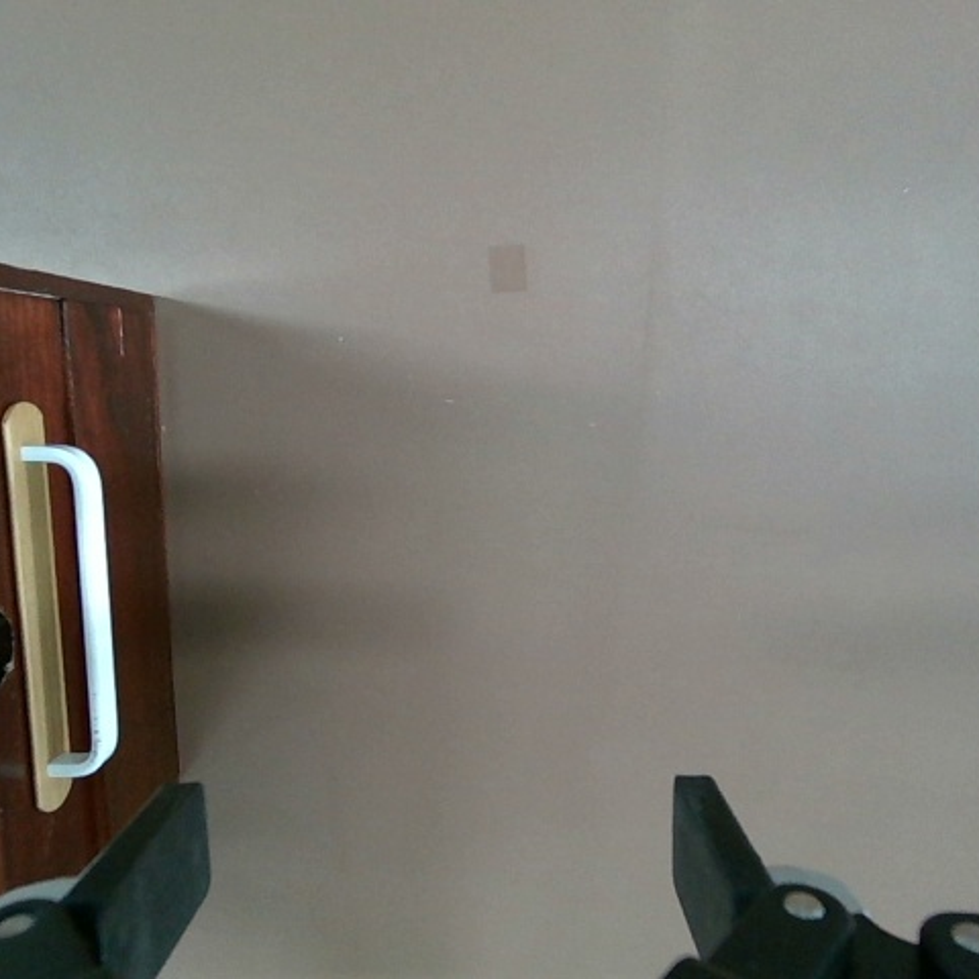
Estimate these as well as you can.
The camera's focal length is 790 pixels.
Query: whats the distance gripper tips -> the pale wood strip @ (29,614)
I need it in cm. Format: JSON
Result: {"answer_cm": 30.2}
